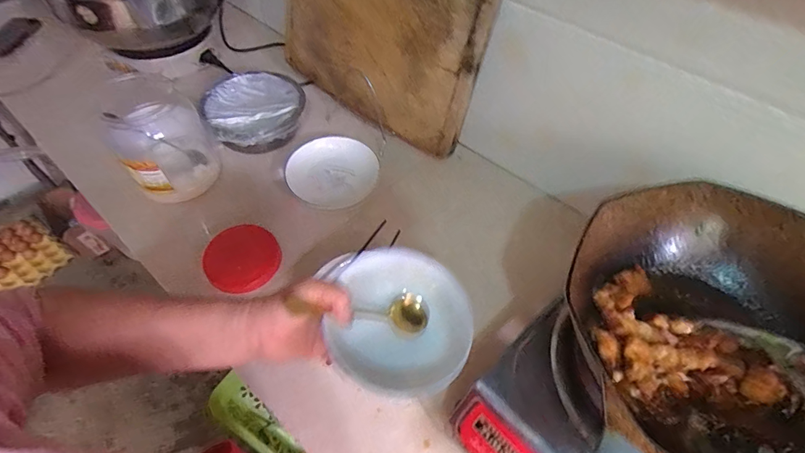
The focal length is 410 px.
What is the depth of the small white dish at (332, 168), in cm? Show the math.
Endpoints: (284, 172), (379, 172)
Actual span: about 18.0 cm
Span in the image = 379 - 284 = 95 px
Depth = focal length * actual span / span in the image = 410 * 18.0 / 95 = 77.7 cm
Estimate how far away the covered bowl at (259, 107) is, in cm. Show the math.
Endpoints: (199, 107), (304, 107)
Actual span: about 20.4 cm
Span in the image = 304 - 199 = 105 px
Depth = focal length * actual span / span in the image = 410 * 20.4 / 105 = 79.7 cm
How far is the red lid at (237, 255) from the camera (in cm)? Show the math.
Endpoints: (201, 259), (282, 259)
Actual span: about 13.0 cm
Span in the image = 282 - 201 = 81 px
Depth = focal length * actual span / span in the image = 410 * 13.0 / 81 = 65.8 cm
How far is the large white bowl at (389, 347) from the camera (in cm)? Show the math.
Endpoints: (398, 247), (398, 398)
Actual span: about 14.7 cm
Span in the image = 398 - 247 = 151 px
Depth = focal length * actual span / span in the image = 410 * 14.7 / 151 = 39.9 cm
